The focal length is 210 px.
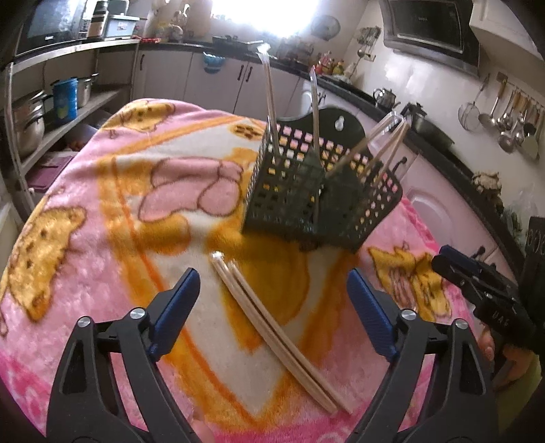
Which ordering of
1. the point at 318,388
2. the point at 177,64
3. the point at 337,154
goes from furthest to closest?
the point at 177,64, the point at 337,154, the point at 318,388

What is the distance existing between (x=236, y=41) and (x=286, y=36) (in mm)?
661

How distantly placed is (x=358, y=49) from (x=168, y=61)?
1.690m

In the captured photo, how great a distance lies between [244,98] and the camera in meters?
1.400

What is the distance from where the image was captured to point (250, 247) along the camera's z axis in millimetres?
236

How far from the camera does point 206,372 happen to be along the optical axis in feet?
0.423

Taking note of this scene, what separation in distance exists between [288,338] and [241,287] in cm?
6.7

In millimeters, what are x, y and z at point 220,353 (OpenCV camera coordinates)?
(-43, 114, 146)

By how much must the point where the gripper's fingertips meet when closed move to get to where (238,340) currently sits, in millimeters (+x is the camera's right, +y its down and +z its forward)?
(-29, 73, 29)

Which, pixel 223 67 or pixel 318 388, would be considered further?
pixel 223 67

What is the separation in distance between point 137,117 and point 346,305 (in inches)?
21.02

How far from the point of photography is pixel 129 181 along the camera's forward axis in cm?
24.1

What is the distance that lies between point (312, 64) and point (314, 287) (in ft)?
6.755

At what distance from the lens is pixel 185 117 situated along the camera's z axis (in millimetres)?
436

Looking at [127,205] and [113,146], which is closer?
[127,205]

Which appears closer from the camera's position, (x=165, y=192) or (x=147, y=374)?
(x=147, y=374)

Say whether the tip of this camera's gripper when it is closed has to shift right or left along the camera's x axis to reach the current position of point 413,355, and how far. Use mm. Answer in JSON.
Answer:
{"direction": "right", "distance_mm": 47}

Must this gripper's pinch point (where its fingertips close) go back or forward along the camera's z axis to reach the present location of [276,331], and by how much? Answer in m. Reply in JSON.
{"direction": "forward", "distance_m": 0.042}

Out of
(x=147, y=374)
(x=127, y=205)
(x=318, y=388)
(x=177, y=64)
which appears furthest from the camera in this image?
(x=177, y=64)

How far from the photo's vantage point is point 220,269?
0.199 m

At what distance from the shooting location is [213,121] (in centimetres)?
46.2

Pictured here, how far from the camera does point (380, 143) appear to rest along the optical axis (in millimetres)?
698

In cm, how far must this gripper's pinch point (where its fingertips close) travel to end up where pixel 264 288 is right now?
8.4

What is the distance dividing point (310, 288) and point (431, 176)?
1.818ft

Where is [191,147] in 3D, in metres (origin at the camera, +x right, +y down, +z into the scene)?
(-0.146, -0.126, 0.345)

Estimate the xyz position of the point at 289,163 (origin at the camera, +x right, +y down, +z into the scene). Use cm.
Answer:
(1.7, -5.2, 19.6)

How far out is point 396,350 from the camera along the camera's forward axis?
2.14 inches
